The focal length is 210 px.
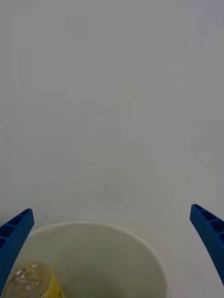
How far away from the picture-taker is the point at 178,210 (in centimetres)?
34.9

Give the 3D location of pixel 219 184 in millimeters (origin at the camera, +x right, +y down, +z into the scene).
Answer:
(181, 60, 351)

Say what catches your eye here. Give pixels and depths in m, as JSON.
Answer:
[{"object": "yellow-wrapped bottle", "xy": [33, 296], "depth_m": 0.216}]

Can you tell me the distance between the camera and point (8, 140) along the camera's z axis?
37.4cm

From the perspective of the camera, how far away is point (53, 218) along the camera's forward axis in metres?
0.366

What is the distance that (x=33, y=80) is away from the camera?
0.365m

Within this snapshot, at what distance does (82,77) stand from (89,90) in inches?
0.97

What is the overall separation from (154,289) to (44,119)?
0.301 m

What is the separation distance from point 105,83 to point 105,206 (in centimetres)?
21.1

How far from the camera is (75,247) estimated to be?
30.2cm

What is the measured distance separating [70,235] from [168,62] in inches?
12.36

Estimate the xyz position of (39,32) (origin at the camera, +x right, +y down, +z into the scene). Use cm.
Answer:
(-12.5, -20.2, 36.0)

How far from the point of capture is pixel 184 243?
344 mm

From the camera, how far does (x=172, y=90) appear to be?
1.164 ft

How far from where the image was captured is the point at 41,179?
1.215 ft
